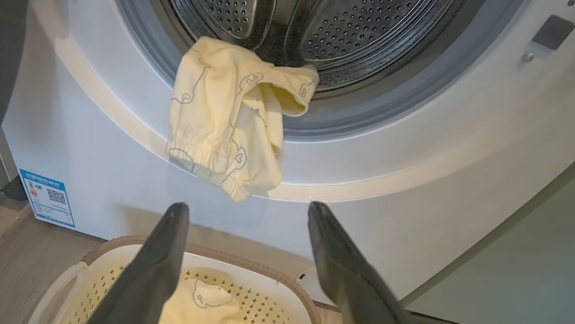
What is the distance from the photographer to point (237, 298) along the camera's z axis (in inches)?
16.46

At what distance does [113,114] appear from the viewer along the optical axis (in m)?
0.32

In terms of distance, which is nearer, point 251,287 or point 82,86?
point 82,86

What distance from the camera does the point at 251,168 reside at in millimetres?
319

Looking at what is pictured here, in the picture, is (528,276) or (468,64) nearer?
(468,64)

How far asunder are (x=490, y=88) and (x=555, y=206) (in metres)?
0.16

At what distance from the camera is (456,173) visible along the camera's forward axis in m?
0.33

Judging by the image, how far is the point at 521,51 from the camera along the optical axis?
26.6 cm

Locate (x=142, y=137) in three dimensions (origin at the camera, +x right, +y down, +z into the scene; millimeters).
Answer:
(-165, -28, 340)

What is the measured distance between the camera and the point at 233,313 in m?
0.41

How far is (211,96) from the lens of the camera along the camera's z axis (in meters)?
0.29

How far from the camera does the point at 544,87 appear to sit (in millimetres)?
275

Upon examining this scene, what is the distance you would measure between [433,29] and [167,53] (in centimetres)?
24.3

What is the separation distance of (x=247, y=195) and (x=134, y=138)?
0.14 meters

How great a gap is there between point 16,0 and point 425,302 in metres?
0.60

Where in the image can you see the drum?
(352, 0)

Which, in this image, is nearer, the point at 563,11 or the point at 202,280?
the point at 563,11

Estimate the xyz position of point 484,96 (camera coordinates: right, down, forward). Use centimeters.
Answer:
(17.3, -5.8, 29.2)
